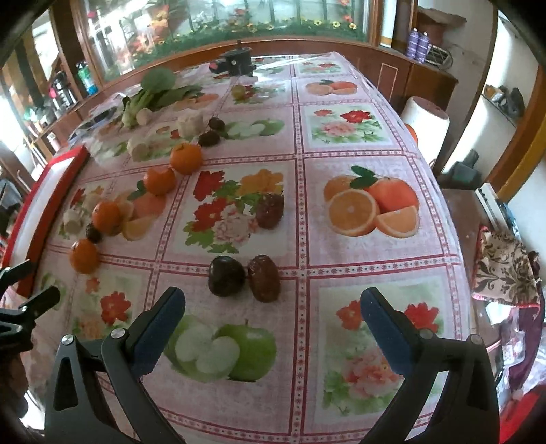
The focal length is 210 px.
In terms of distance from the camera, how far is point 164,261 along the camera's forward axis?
0.162 metres

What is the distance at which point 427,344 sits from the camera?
53 mm

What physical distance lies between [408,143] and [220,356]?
0.282 m

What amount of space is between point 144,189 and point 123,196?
33 millimetres

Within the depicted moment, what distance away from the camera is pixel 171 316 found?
0.294ft

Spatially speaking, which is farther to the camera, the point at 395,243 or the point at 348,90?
the point at 348,90

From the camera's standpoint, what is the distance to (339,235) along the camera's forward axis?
0.156 meters

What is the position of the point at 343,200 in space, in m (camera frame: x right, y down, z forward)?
(0.061, -0.024, 0.171)

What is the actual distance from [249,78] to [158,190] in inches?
13.05

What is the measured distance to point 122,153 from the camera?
0.257 metres

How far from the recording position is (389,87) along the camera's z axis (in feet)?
3.015

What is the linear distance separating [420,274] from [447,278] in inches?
1.08

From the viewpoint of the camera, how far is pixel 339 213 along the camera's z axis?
0.543 feet

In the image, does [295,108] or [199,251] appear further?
[295,108]

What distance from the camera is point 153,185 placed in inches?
7.24

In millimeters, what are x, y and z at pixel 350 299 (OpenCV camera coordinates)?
(54, 49, 130)

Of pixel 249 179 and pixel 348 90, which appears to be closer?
pixel 249 179

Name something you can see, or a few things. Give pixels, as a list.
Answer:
- cloth-covered chair (505, 269)
